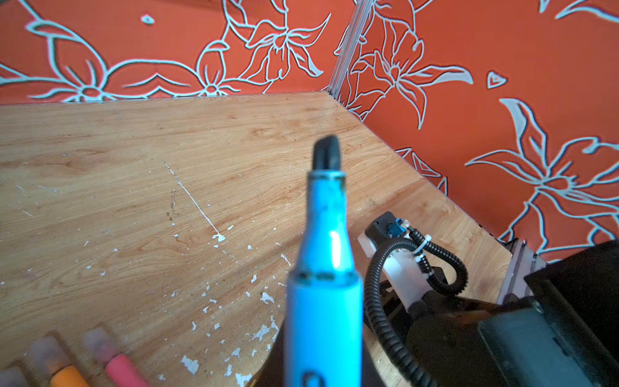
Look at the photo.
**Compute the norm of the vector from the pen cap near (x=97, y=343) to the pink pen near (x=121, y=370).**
about 1.5 in

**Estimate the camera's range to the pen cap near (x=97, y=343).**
about 8.4 in

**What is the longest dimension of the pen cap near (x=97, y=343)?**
about 1.4 in

